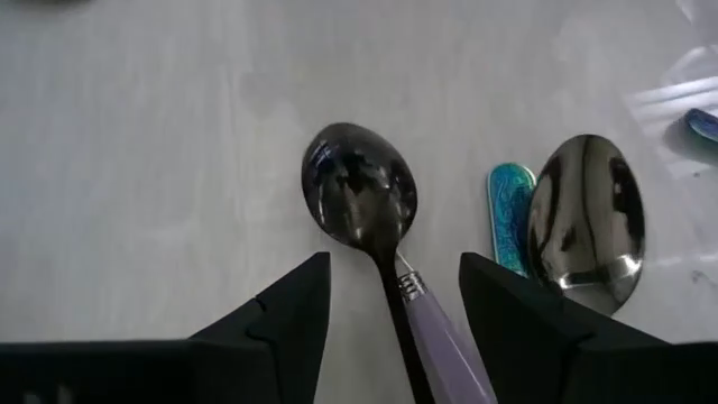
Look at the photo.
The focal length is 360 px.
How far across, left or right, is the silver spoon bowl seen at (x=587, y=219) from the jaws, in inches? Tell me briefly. It's 2.8 inches to the right.
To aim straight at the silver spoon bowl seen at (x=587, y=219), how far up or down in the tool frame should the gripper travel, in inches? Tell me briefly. I'd say 0.3 inches up.
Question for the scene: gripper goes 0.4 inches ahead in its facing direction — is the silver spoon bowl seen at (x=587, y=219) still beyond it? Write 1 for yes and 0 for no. 1
